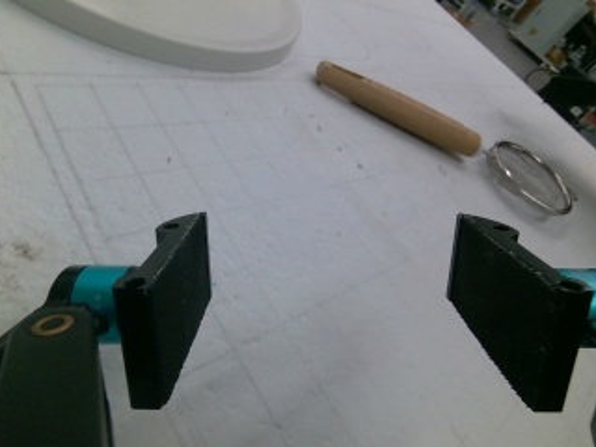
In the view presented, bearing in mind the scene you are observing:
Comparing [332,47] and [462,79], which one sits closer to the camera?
[332,47]

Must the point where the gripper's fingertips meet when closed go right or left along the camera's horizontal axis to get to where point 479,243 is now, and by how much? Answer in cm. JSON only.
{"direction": "right", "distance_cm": 3.4}

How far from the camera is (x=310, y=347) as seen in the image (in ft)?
0.448

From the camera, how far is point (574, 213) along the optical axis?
0.337 m

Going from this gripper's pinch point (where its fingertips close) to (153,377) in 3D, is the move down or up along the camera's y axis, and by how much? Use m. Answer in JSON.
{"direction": "down", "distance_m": 0.019}

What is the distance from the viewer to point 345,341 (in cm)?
14.5

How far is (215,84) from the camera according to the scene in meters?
0.203

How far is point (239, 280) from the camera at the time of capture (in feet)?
0.457

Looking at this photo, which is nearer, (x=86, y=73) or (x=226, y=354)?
(x=226, y=354)

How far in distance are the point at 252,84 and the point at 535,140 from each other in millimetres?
324

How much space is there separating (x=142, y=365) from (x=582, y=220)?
14.71 inches

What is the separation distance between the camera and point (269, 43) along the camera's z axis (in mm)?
233

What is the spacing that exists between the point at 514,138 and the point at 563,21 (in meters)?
4.201

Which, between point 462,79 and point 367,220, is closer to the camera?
point 367,220

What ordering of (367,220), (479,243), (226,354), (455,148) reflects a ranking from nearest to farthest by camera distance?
(479,243), (226,354), (367,220), (455,148)

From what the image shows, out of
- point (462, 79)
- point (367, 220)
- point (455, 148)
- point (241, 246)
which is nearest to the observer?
point (241, 246)

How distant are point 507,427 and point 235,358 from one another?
0.113 meters

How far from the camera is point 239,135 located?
187mm

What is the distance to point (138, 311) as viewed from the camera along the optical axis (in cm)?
6.6

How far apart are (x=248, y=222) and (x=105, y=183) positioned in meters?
0.053

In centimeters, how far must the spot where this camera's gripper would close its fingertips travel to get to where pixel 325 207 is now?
7.3

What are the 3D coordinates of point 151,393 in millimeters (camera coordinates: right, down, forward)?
(-26, 30, 70)

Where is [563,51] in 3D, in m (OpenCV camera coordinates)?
(2.326, -1.513, 3.551)

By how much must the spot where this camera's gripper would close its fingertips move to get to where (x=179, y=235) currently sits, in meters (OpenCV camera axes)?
(-0.033, -0.005, -0.028)

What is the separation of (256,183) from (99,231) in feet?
0.223

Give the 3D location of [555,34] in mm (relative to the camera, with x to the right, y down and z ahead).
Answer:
(2298, -1687, 3609)

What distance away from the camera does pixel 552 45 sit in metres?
3.629
